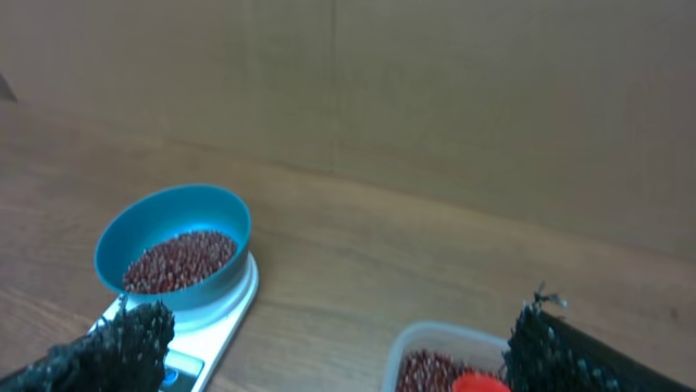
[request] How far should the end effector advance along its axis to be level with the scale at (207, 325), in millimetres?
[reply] approximately 229 millimetres
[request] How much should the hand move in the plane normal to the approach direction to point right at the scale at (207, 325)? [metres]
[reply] left 0.158 metres and down 0.229 metres
